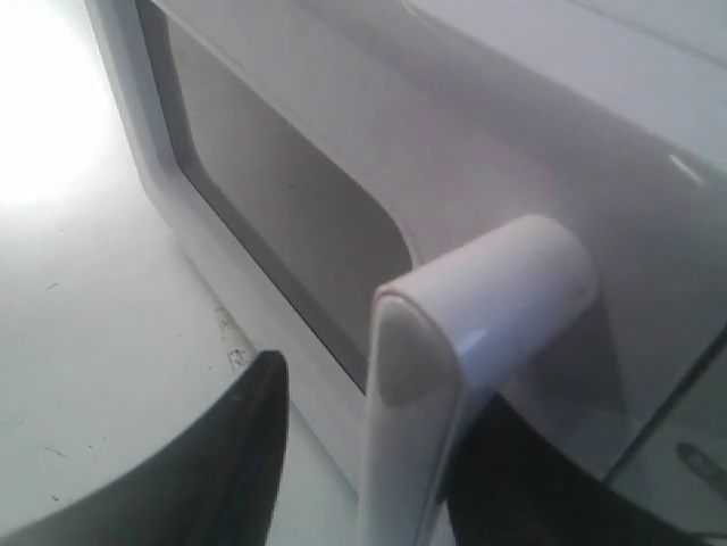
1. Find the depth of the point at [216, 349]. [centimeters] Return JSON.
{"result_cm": 33.8}
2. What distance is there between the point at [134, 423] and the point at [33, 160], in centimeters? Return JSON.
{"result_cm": 24.8}
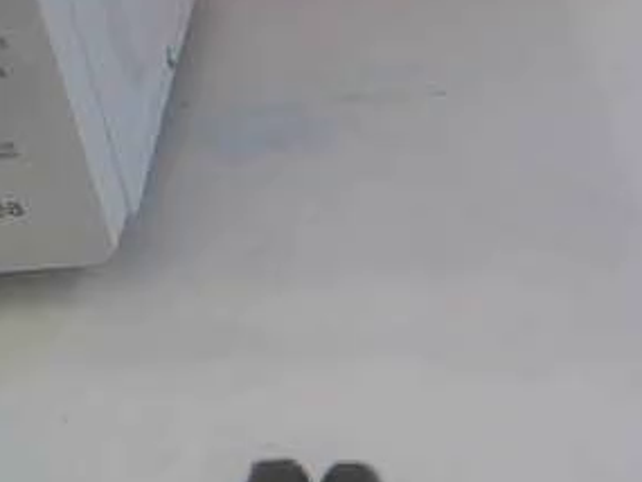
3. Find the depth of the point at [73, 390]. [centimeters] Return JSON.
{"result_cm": 38.3}
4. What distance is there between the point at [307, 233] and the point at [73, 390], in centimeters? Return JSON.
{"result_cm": 11.5}
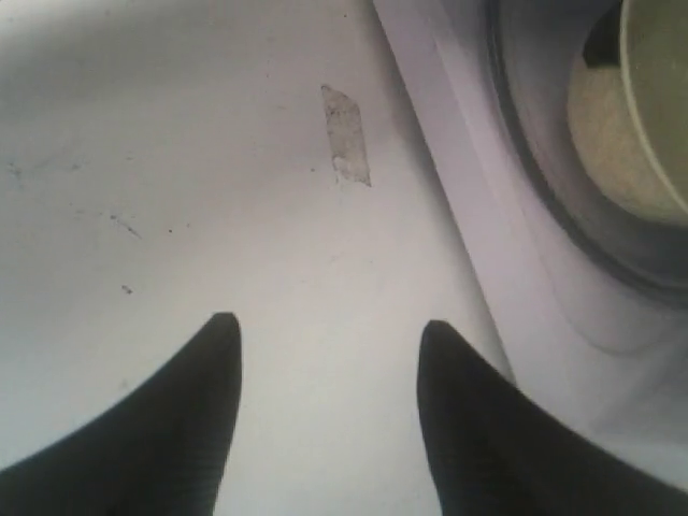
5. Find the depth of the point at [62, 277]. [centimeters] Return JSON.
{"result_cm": 20.4}
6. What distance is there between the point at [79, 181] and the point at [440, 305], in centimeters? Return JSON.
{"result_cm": 18.1}
